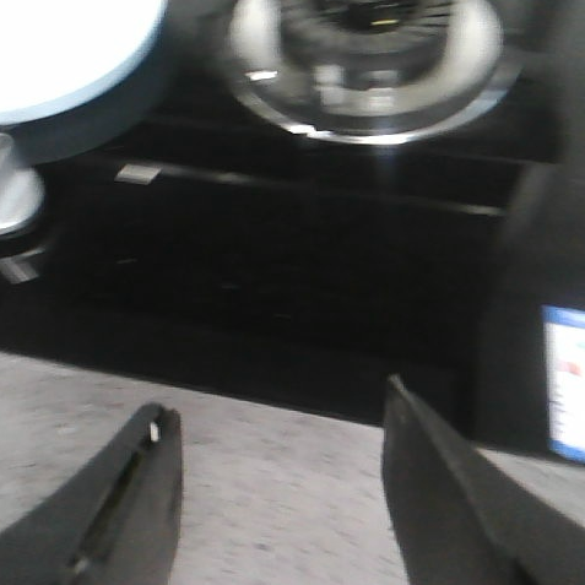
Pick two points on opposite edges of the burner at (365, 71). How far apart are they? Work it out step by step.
Real span: about 16.6 cm
Edge pixels: (228, 71), (518, 71)
Span in pixels = 518 - 228 = 290 px
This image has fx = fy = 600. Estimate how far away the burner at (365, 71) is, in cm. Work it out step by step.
Depth = focal length * real span / span in pixels = 600 * 16.6 / 290 = 34.3 cm
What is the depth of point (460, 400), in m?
0.258
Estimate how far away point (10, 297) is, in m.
0.297
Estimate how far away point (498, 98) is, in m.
0.340
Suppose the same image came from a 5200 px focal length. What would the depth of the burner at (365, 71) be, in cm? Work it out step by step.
Depth = focal length * real span / span in pixels = 5200 * 16.6 / 290 = 297.7 cm
